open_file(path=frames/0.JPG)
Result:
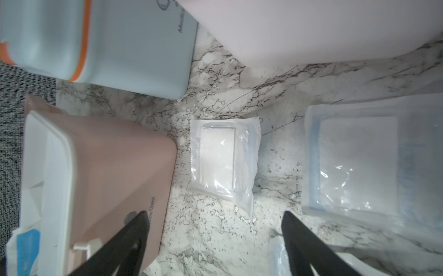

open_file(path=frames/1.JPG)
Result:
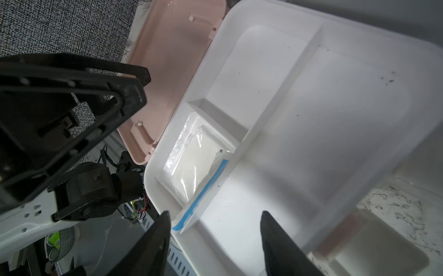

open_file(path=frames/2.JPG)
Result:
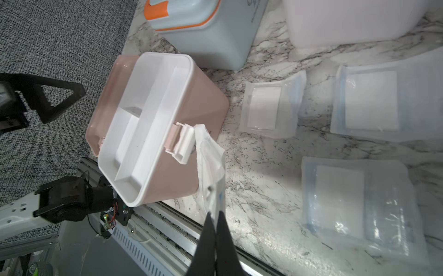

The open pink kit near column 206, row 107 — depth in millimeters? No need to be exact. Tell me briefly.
Close to 257 mm.
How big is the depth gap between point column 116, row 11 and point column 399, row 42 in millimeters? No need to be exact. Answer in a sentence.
I'd say 472 mm.
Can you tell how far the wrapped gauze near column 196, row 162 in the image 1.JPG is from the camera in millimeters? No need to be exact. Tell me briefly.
176 mm from the camera.
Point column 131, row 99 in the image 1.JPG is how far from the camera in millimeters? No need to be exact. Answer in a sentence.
Point column 131, row 99 in the image 1.JPG sits about 94 mm away.
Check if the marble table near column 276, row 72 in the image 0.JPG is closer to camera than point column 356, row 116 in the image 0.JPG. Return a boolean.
False
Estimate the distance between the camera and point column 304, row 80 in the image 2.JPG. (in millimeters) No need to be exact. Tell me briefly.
263 mm, roughly.
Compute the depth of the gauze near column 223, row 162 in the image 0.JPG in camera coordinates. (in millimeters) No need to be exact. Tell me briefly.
Around 199 mm.
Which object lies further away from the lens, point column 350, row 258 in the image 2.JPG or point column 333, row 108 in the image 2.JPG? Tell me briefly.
Looks like point column 333, row 108 in the image 2.JPG.
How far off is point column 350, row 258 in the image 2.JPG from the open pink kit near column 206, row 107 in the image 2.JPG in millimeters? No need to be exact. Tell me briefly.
Estimated: 262 mm.
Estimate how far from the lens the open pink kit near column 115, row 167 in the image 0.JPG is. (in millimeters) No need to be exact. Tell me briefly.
Looks like 159 mm.
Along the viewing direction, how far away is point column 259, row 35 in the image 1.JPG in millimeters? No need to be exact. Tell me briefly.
147 mm, roughly.
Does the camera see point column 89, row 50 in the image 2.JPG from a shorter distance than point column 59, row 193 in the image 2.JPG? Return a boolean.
False
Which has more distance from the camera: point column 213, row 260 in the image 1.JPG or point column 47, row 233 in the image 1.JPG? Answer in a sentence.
The farther one is point column 47, row 233 in the image 1.JPG.
